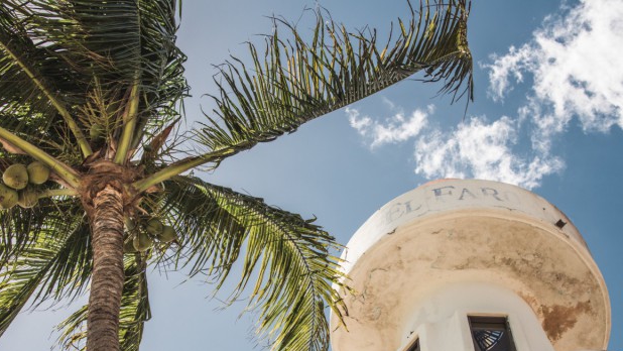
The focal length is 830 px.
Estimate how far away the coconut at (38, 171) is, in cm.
814.1
